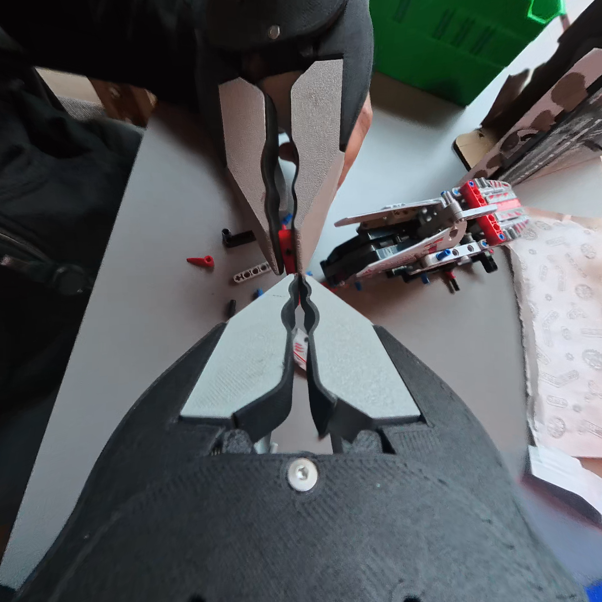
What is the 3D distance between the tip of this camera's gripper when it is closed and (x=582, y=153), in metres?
0.400

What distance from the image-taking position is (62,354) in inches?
9.77

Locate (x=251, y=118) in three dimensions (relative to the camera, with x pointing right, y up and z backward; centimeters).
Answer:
(-2.5, 9.4, -13.0)

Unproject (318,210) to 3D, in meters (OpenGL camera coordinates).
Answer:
(0.009, 0.046, -0.129)

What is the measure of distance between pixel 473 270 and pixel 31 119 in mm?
452

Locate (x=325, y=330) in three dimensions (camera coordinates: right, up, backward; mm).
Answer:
(9, -11, -94)

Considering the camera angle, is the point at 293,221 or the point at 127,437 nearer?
the point at 127,437

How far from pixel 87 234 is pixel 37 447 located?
0.693 ft

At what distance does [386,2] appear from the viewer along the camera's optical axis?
0.258 metres

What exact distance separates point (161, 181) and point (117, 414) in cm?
19.9

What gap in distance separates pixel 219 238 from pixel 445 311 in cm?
22.9

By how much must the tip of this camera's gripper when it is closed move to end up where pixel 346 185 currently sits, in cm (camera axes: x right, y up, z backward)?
(5.0, 11.0, -11.8)

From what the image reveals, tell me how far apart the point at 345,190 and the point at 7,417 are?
401mm

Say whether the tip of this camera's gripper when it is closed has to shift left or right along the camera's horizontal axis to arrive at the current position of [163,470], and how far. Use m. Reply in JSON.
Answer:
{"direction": "left", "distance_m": 0.029}

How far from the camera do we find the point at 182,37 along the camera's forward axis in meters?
0.213

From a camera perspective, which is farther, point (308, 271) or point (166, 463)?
point (308, 271)

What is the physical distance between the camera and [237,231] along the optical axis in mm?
234

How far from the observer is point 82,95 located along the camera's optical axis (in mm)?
1020

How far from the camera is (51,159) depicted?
0.756ft

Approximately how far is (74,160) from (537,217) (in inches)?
19.66

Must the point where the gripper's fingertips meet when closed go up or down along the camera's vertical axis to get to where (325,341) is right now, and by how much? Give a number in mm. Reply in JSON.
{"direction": "down", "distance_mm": 28}

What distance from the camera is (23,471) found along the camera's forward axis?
23.9cm

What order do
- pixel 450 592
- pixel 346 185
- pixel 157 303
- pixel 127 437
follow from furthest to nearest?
pixel 346 185
pixel 157 303
pixel 127 437
pixel 450 592

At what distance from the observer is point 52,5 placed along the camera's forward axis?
20.5cm

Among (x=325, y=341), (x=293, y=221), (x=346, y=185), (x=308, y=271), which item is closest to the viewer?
(x=325, y=341)

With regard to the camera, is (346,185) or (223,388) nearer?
(223,388)

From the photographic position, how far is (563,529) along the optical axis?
8.37 inches
